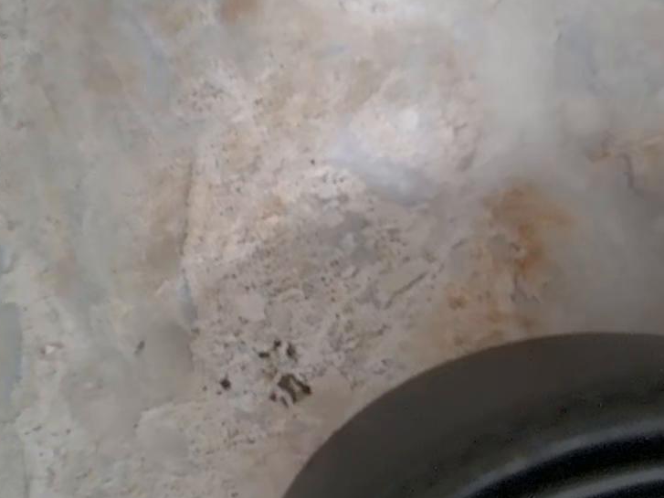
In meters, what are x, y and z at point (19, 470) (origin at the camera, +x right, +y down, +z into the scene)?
(-0.062, 0.041, 0.117)

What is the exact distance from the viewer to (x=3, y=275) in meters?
0.113

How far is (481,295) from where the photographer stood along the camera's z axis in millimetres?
98

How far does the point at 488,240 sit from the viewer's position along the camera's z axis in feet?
0.316

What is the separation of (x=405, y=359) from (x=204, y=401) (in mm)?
37

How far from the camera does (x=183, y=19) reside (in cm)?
10.2

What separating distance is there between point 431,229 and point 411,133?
0.047 ft

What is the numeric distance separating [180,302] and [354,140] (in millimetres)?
40

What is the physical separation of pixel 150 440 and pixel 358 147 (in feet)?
0.204

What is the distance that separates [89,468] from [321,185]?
6.7 cm

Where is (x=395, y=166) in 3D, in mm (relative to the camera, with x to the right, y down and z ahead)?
(10, -12, 98)

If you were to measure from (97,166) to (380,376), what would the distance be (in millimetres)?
60

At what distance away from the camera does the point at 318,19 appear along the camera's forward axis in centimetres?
9.8

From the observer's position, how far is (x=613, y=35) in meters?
0.090

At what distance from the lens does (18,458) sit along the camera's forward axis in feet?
0.383

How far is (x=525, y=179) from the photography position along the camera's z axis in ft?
0.310

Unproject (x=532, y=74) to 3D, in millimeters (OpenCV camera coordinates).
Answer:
(29, -24, 93)

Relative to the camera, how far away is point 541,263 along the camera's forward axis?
0.095 metres
